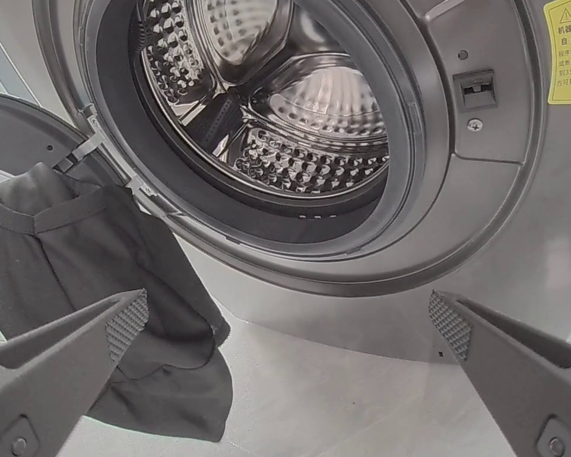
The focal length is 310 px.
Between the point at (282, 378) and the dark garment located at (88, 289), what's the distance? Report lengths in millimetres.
~404 mm
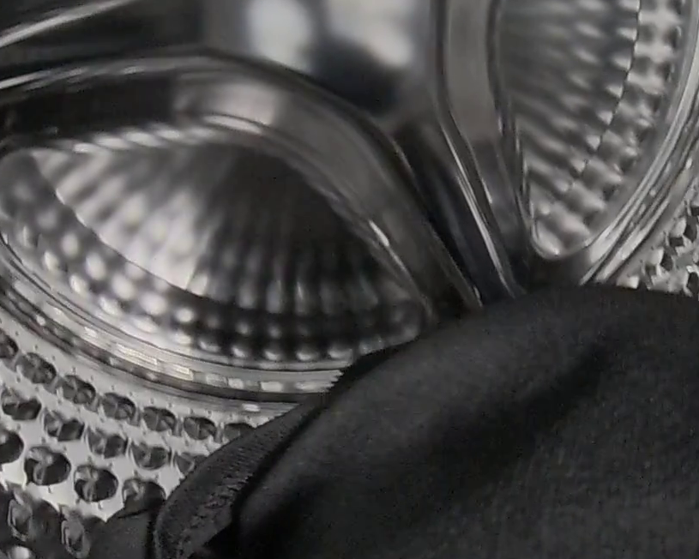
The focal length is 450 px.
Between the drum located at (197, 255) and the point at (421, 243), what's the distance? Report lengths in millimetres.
~135 mm
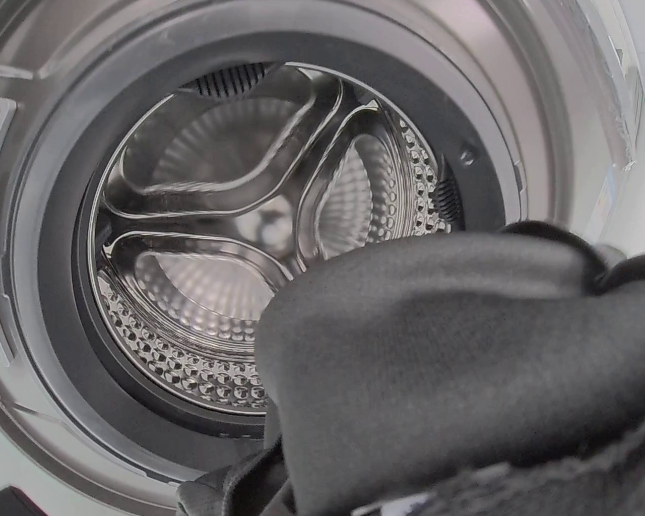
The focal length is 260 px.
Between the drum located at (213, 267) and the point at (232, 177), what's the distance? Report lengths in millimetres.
~139 mm
